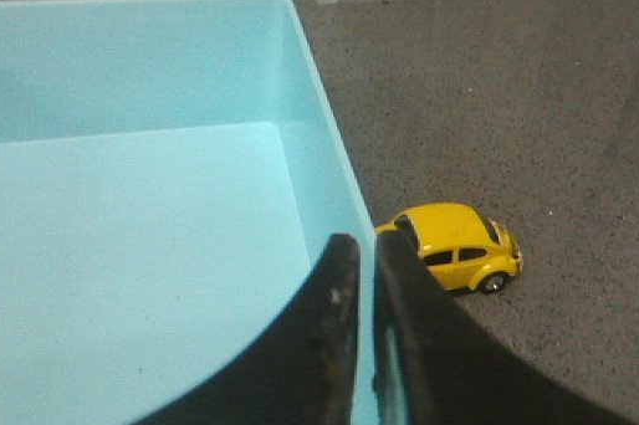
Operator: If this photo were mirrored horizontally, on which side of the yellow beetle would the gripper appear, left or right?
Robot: right
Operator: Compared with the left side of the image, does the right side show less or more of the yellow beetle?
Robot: more
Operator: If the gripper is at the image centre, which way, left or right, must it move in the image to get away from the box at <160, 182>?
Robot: right
